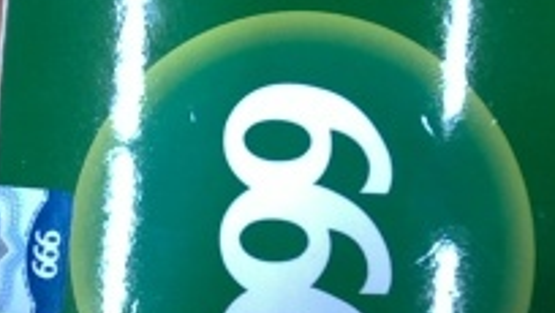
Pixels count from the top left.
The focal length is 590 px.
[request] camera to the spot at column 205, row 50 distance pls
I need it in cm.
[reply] about 7.5cm
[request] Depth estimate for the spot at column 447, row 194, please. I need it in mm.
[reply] about 75mm
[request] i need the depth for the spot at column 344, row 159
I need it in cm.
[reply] about 7.5cm
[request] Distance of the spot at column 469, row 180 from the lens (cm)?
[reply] about 7.6cm
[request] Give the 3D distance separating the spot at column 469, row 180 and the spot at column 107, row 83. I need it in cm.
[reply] about 4.7cm
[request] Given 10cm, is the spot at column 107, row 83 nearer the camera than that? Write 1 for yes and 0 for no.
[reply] 1
